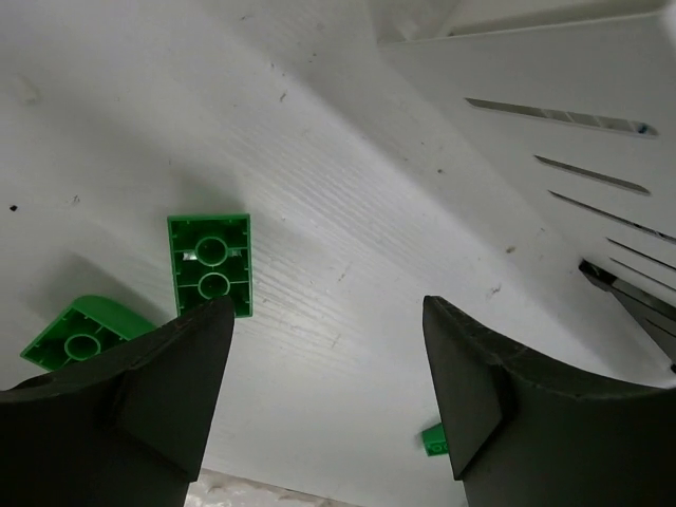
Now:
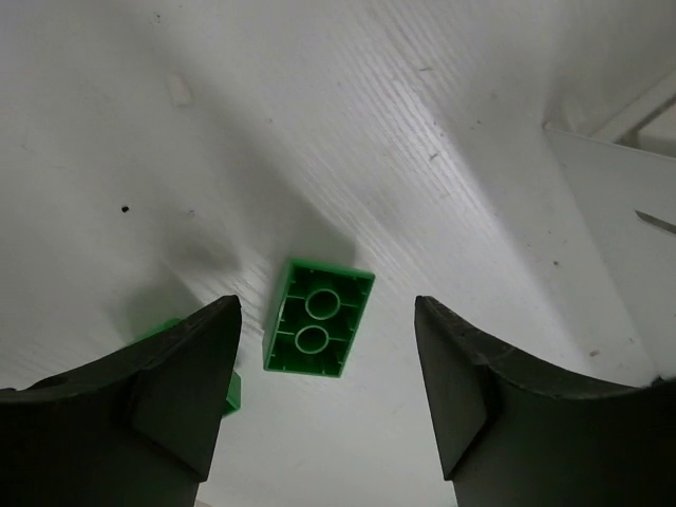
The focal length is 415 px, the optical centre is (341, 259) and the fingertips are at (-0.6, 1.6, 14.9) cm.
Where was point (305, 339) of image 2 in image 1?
[207, 287]
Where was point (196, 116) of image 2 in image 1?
[48, 108]
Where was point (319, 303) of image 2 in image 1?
[210, 251]
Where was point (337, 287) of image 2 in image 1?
[220, 232]
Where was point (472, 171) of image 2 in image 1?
[325, 101]
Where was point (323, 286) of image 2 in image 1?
[207, 235]
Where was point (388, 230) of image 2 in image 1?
[264, 175]
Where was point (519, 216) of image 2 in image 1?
[386, 134]
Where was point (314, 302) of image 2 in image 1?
[204, 251]
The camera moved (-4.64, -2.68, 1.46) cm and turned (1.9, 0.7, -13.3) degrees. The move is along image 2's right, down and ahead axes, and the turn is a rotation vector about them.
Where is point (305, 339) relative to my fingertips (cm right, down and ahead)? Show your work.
Same point in image 1: (207, 287)
Lens distortion: small
With the camera's turn undone = (207, 287) rotated by (-1.9, -0.7, 13.3) degrees = (197, 268)
Disparity in x = 197 − 305 = -108 px
Pixels from centre = 197 − 341 = -144 px
Depth = (focal length × move right − pixels from centre × move ahead) / disparity = (415 × (-4.64) − (-144) × 1.46) / (-108) = (-1925.6 − (-210.24)) / (-108) = -1715.36 / (-108) = 15.9 cm
Right of the camera = (x − centre x) × depth / focal length = (305 − 341) × 15.9 / 415 = -1.4 cm
Down from the camera = (y − centre y) × depth / focal length = (339 − 259) × 15.9 / 415 = 3.1 cm
From the fingertips = (right, down, depth) − fingertips = (-1.4, 3.1, 15.9) − (-0.6, 1.6, 14.9) = (-0.8, 1.5, 1.0) cm
Would closing now pinch that exact spot? maybe
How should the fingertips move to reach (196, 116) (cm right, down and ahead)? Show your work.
Same point in image 1: (48, 108)
Lens distortion: small
With the camera's turn undone = (48, 108) rotated by (-1.9, -0.7, 13.3) degrees = (86, 59)
Disparity in x = 86 − 196 = -110 px
Pixels from centre = 86 − 341 = -255 px
Depth = (focal length × move right − pixels from centre × move ahead) / disparity = (415 × (-4.64) − (-255) × 1.46) / (-110) = (-1925.6 − (-372.3)) / (-110) = -1553.3 / (-110) = 14.1 cm
Right of the camera = (x − centre x) × depth / focal length = (196 − 341) × 14.1 / 415 = -4.9 cm
Down from the camera = (y − centre y) × depth / focal length = (116 − 259) × 14.1 / 415 = -4.9 cm
From the fingertips = (right, down, depth) − fingertips = (-4.9, -4.9, 14.1) − (-0.6, 1.6, 14.9) = (-4.3, -6.5, -0.8) cm
Would closing now pinch that exact spot? no
